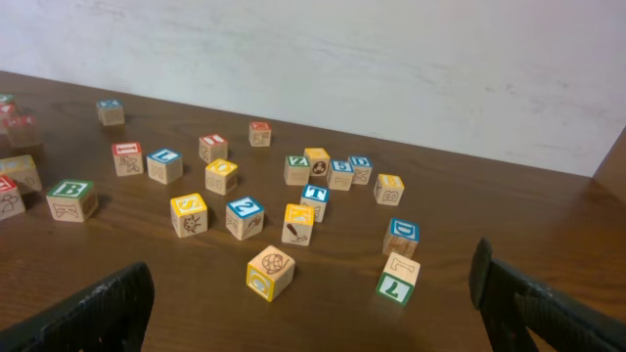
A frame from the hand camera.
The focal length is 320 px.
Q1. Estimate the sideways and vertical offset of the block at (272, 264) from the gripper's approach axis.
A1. left by 3.3 centimeters and down by 11.3 centimeters

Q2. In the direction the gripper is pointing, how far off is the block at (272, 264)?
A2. about 14.5 centimeters

